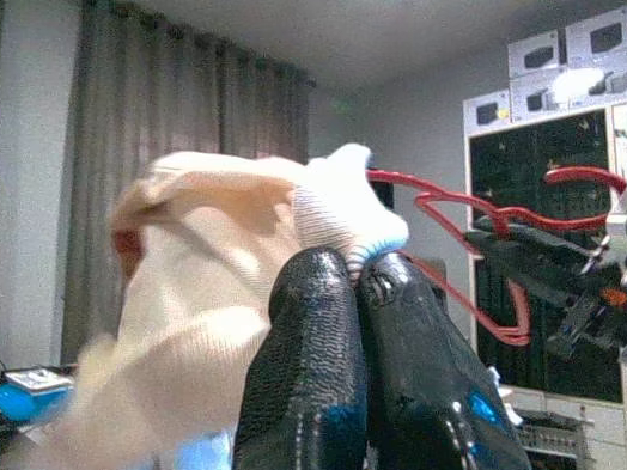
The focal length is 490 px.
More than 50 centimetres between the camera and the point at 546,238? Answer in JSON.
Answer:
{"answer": false}
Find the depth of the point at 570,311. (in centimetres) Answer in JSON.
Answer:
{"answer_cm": 27.1}
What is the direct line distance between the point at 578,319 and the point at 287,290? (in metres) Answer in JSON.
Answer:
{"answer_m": 0.246}
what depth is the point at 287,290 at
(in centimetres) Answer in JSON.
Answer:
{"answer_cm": 7.5}
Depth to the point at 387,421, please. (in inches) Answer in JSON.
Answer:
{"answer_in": 2.4}
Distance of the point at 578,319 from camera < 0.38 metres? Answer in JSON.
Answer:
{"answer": true}
